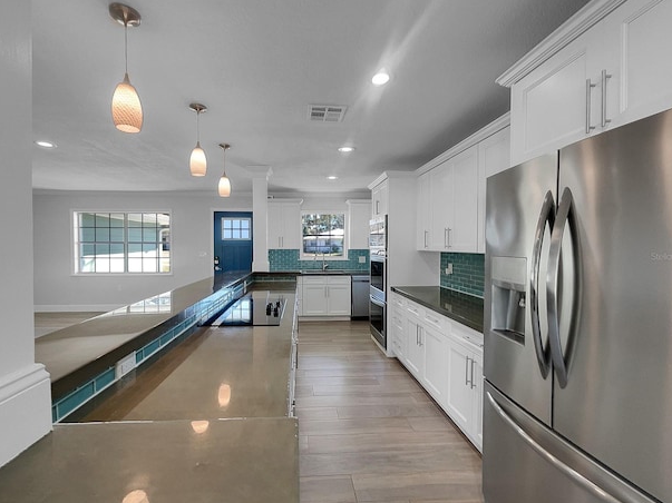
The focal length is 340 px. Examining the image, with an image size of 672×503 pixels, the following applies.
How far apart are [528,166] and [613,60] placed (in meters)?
0.42

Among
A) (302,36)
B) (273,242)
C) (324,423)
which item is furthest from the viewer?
(273,242)

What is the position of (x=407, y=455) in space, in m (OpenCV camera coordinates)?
(0.46, 1.33, 2.18)

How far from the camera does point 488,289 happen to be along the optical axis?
1.73 metres

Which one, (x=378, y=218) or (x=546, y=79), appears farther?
(x=378, y=218)

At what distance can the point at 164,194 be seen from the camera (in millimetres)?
6989

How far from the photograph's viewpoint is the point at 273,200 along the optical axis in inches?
254

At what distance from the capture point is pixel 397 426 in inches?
99.8

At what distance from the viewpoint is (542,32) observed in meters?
1.64

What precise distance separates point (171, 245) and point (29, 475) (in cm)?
707

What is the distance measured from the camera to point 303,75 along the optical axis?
205cm

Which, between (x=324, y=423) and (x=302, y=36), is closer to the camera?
(x=302, y=36)

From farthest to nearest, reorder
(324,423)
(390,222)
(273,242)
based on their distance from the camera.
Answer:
(273,242), (390,222), (324,423)

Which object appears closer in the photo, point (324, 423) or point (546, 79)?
point (546, 79)

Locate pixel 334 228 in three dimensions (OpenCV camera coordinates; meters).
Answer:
(-0.02, -0.46, 6.92)

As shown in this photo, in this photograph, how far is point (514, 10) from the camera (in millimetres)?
1484

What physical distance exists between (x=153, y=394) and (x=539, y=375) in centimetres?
141

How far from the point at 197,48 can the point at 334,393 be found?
280cm

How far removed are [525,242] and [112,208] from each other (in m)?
7.82

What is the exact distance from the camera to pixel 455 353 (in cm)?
247

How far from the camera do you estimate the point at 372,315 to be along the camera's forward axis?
496cm

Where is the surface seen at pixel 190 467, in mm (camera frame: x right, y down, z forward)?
(-260, 386, 599)

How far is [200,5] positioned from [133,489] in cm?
172
